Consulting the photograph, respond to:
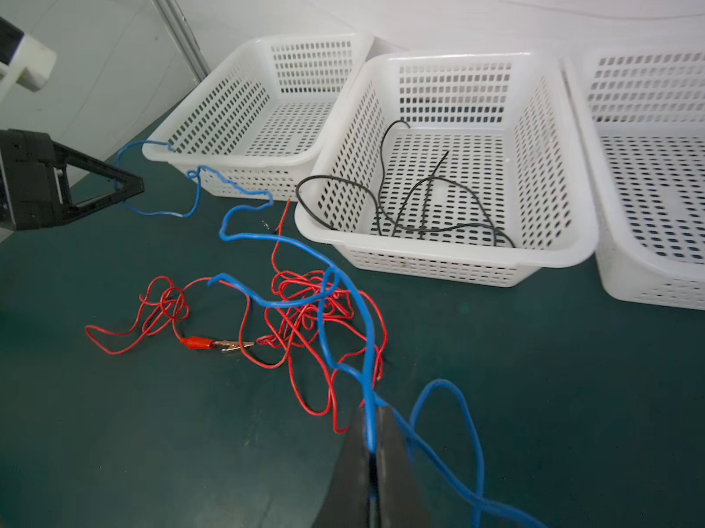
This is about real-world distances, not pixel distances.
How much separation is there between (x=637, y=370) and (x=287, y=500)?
1.067 ft

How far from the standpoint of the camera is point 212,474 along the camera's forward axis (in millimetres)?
283

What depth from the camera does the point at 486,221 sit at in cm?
36.5

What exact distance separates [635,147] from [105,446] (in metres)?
0.717

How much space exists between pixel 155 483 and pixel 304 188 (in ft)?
0.959

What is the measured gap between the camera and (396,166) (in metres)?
0.452

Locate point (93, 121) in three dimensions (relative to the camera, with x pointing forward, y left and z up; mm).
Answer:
(628, 520, 271)

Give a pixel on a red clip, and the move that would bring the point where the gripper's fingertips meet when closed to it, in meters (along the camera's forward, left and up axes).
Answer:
[197, 342], offset (0.251, 0.177, -0.035)

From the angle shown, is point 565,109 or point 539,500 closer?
point 539,500

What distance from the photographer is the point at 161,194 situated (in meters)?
0.533

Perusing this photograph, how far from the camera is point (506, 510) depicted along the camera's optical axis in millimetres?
222

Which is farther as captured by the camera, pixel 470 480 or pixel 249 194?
pixel 249 194

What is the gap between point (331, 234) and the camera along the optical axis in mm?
271

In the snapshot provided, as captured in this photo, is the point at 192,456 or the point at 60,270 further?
the point at 60,270

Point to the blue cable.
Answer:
(291,242)

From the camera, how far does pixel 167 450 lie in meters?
0.303

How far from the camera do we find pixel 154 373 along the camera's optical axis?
35.0 cm

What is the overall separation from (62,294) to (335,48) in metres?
0.565

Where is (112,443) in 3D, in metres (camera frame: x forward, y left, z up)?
(0.317, 0.237, -0.167)
